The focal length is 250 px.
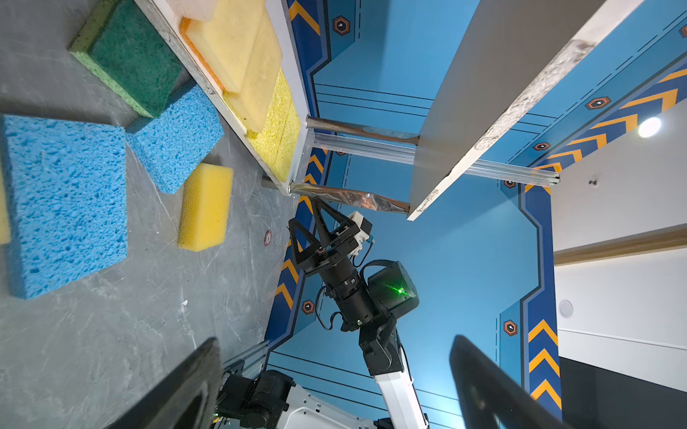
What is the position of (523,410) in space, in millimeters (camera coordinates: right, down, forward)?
(45, 46, 64)

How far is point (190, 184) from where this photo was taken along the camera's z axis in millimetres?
318

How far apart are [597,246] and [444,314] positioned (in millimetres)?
1865

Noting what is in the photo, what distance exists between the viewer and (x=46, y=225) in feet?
0.567

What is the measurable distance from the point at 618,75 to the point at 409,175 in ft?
1.891

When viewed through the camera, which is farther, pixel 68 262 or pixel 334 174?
pixel 334 174

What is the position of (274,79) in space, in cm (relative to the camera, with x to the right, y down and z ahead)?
(-9.5, -17.3, 33.1)

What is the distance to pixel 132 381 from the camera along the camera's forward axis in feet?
0.973

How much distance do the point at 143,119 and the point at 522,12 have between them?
0.349 meters

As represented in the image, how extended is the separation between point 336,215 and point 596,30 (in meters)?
0.317

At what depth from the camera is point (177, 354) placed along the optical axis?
0.371 metres

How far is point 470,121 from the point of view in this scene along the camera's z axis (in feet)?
0.882

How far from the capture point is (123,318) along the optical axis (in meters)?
0.268

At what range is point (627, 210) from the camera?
1.763m

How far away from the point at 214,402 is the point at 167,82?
0.280 m

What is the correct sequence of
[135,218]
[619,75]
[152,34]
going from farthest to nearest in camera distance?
[619,75]
[135,218]
[152,34]

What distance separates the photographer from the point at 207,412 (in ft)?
0.271

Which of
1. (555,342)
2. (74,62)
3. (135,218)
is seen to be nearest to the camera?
(74,62)

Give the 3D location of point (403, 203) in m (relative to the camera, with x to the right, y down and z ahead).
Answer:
(0.128, -0.022, 0.534)

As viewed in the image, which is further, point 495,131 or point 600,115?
point 600,115

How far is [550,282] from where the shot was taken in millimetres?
877

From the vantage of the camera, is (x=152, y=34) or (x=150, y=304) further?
(x=150, y=304)

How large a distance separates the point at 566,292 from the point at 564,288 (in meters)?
0.033
